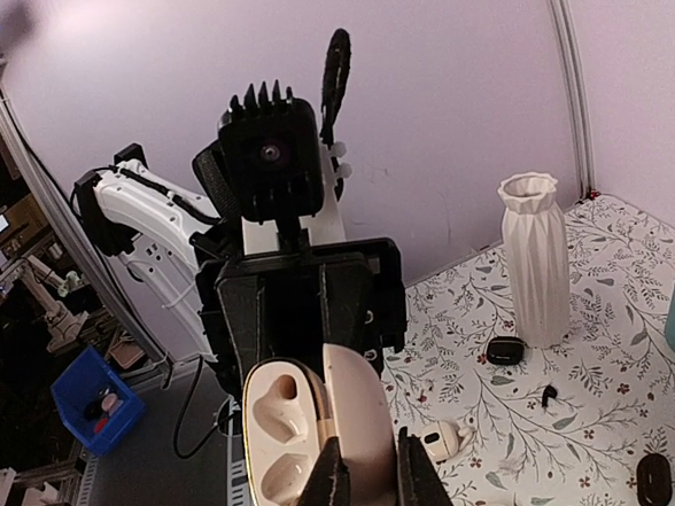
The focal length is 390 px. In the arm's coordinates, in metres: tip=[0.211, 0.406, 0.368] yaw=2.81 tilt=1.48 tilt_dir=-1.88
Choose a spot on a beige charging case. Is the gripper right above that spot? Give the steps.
Beige charging case: at (292, 410)
Going straight down, the gripper lands at: (374, 452)
Offset right in the image ≈ -0.021 m
Offset up in the image ≈ 0.013 m
Image right, in the arm's axes = (cos(yaw), sin(yaw)) = (cos(2.81), sin(2.81)) = (-0.946, 0.326)
Image up, in the arm's axes = (-sin(yaw), cos(yaw)) = (-0.326, -0.946)
Move = offset right × image right + offset up × image up = -0.021 × (-0.946, 0.326) + 0.013 × (-0.326, -0.946) = (0.016, -0.019) m
Target = tip + move = (0.211, 0.406) + (0.016, -0.019) = (0.227, 0.387) m
Distance to move = √(0.016² + (-0.019)²) = 0.025 m
Lined up (within 0.02 m)? 0.025 ≥ 0.02, so no
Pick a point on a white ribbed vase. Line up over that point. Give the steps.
White ribbed vase: at (534, 228)
Going straight down, the gripper lands at: (374, 452)
Offset right in the image ≈ 0.145 m
Offset up in the image ≈ 0.312 m
Image right, in the arm's axes = (cos(yaw), sin(yaw)) = (cos(2.81), sin(2.81)) = (-0.946, 0.326)
Image up, in the arm's axes = (-sin(yaw), cos(yaw)) = (-0.326, -0.946)
Move = offset right × image right + offset up × image up = 0.145 × (-0.946, 0.326) + 0.312 × (-0.326, -0.946) = (-0.239, -0.248) m
Target = tip + move = (0.211, 0.406) + (-0.239, -0.248) = (-0.028, 0.158) m
Distance to move = √((-0.239)² + (-0.248)²) = 0.344 m
Lined up before moving (within 0.02 m)? 0.344 ≥ 0.02, so no
